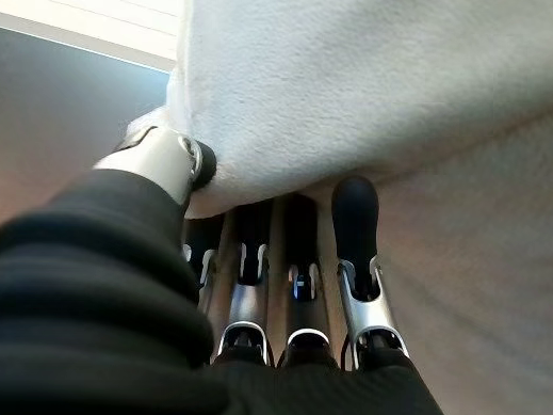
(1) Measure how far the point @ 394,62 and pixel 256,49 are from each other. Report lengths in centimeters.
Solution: 4.3cm
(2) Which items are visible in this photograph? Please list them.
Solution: Robotic hand, pale fabric
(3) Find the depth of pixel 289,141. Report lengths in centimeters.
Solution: 10.4cm
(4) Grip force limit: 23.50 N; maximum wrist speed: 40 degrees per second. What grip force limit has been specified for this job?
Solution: The specified grip force limit is 23.50 N.
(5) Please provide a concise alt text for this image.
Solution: A black and silver robotic hand grips the edge of a soft, pale cloth.
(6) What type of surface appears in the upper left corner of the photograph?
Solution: A smooth, grey surface with a pale edge
